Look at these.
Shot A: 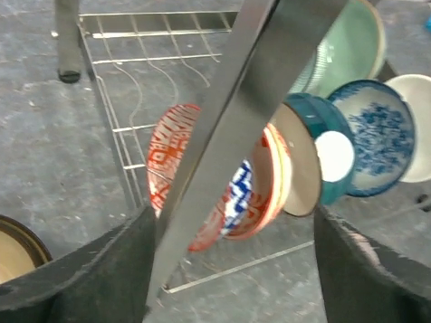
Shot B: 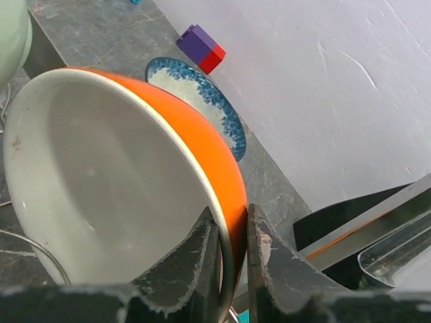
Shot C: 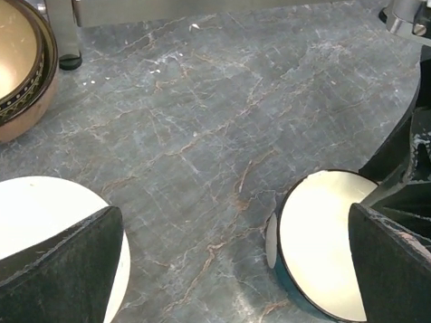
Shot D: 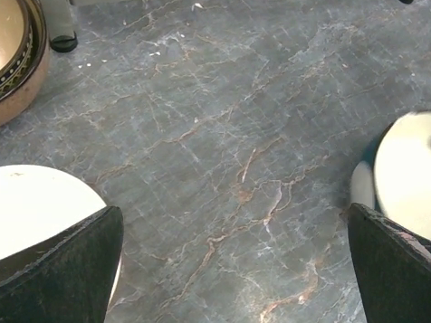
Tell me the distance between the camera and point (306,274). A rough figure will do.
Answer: 0.31 m
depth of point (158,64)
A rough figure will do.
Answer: 0.35 m
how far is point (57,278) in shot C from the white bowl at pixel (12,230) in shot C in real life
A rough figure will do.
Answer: 0.18 m
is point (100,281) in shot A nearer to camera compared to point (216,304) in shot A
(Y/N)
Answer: Y
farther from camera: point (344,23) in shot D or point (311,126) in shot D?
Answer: Point (344,23) in shot D
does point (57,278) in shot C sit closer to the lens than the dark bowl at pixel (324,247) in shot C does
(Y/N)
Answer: Y
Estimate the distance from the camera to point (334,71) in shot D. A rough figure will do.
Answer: 0.39 m
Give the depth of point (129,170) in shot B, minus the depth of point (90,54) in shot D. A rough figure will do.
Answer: -0.19 m
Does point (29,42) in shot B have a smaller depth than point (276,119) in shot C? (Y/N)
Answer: Y
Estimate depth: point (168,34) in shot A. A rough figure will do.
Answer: 0.51 m
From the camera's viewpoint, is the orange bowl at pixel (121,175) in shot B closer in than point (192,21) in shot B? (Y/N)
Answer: Y
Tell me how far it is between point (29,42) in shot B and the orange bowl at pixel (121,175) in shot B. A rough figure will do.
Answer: 0.08 m
